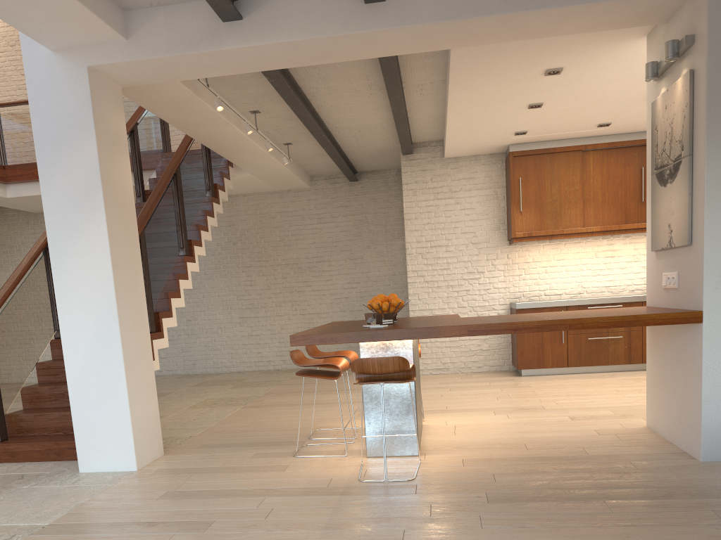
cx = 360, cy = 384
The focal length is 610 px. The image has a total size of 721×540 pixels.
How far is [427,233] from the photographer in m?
8.07

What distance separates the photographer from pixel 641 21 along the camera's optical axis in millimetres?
3896

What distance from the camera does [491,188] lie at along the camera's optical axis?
25.9ft

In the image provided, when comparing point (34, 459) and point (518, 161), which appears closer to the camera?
point (34, 459)

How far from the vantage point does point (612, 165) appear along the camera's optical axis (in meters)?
7.32

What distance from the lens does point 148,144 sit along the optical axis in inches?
311

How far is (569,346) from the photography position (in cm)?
749

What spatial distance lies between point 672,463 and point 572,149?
15.9 ft

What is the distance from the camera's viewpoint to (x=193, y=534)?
311cm

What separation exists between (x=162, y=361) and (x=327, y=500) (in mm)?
7700

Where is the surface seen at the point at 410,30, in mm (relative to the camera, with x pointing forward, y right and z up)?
(3800, 312, 2192)

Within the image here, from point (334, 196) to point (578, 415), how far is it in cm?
592

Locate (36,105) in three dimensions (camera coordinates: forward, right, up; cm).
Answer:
(409, -216, 186)

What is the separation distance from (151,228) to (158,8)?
2.31m

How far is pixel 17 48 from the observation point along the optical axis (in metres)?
9.93

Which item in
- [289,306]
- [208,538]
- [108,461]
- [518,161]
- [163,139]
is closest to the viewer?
[208,538]

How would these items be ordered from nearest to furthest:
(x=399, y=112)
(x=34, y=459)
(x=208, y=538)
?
(x=208, y=538), (x=34, y=459), (x=399, y=112)

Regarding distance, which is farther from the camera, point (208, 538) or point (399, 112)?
point (399, 112)

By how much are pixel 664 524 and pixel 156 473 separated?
3191 millimetres

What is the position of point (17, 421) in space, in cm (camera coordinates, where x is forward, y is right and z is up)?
(513, -286, -31)

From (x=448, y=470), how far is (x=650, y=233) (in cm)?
230

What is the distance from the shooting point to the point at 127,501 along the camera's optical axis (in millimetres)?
3718
